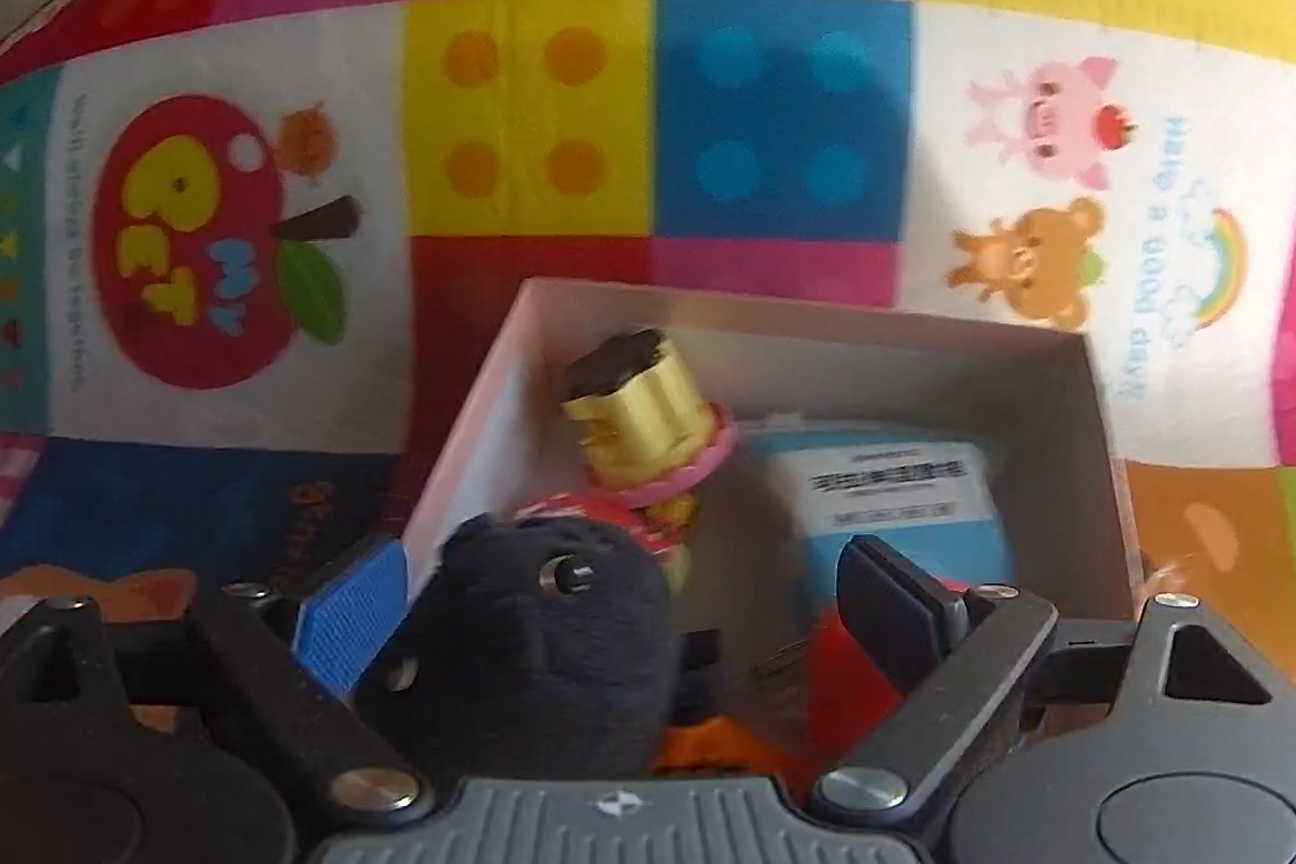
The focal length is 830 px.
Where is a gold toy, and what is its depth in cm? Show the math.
Location: (640, 412)
Opposite edges: (587, 352), (691, 491)
Span in pixels = √((691 - 587)² + (491 - 352)²) = 174 px
Physical span ≈ 5.8 cm
Depth = focal length · physical span / span in pixels = 830 · 5.8 / 174 = 27.7 cm
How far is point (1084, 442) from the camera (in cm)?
22.5
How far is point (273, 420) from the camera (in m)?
0.338
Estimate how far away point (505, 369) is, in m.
0.267
